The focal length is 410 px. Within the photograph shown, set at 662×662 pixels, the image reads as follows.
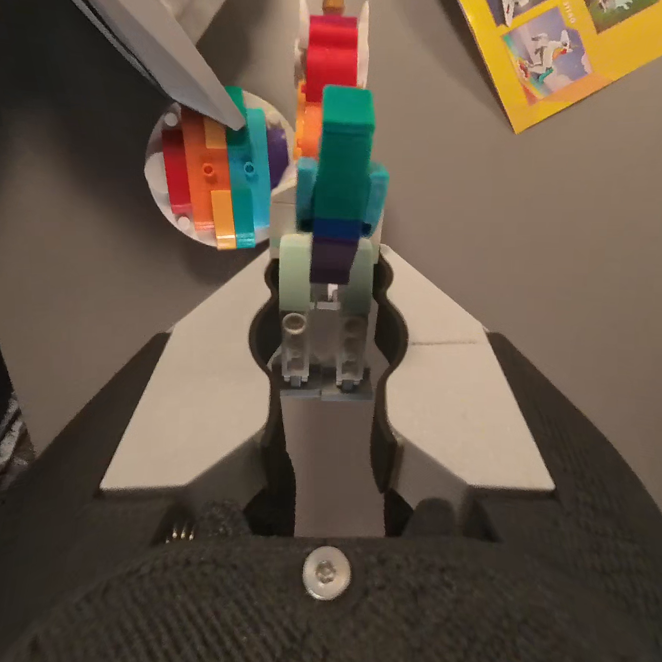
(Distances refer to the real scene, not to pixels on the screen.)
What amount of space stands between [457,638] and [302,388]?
3.47 inches

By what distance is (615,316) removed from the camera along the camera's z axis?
0.635 feet

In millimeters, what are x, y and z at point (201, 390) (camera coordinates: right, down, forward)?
(-25, 11, 82)

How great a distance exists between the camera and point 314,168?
0.089m

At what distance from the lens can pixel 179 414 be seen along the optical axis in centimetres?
7.7

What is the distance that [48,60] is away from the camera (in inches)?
7.06

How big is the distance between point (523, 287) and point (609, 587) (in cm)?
15.6

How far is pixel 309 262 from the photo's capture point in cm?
10.5

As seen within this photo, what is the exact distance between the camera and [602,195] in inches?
7.41

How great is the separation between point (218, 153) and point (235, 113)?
0.054ft

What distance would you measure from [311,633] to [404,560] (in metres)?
0.013

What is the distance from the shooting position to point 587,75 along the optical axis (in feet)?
0.592

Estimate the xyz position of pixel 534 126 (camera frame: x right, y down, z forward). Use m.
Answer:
(0.096, -0.098, 0.185)

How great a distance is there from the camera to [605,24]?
17.6cm

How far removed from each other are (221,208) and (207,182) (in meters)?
0.011

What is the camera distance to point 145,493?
6.6 centimetres

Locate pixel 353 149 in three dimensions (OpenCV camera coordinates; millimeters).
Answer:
(5, -39, 84)
